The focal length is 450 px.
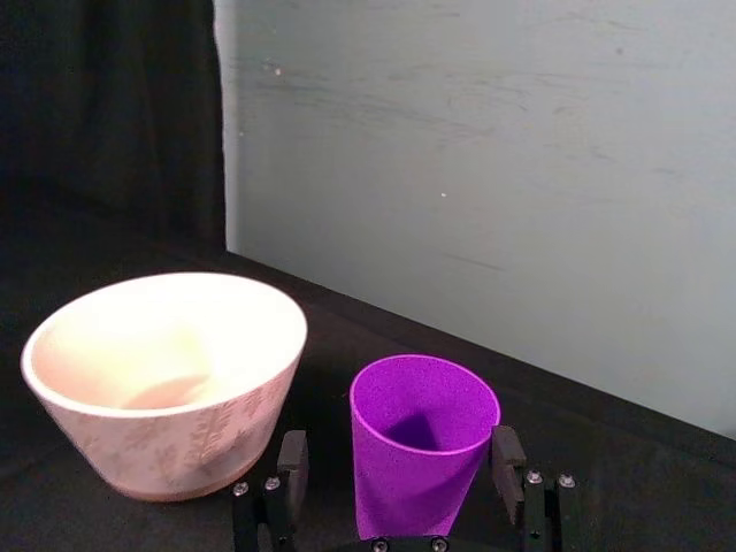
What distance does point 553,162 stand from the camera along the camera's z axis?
591mm

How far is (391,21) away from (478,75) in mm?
152

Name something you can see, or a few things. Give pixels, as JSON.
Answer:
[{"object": "cup", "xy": [423, 421]}]

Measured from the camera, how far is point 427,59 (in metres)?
0.628

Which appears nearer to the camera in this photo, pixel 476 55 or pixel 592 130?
pixel 592 130

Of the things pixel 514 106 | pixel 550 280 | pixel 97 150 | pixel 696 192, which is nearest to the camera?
pixel 696 192

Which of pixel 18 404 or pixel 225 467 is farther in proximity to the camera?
pixel 18 404

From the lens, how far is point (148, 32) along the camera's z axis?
710 millimetres

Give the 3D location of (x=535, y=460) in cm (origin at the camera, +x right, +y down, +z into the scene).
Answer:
(10.7, 11.7, 28.5)

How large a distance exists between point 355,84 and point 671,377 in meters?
0.617

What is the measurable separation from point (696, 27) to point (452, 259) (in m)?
0.397

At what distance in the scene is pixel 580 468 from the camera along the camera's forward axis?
28.2 centimetres

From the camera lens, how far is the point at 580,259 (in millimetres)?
614

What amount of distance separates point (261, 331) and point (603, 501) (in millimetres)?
229

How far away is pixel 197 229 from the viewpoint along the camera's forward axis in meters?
0.872

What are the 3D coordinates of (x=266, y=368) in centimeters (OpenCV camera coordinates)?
(-6.4, 5.9, 28.8)

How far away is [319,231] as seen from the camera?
82.3 centimetres

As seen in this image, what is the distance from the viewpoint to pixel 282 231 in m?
0.870
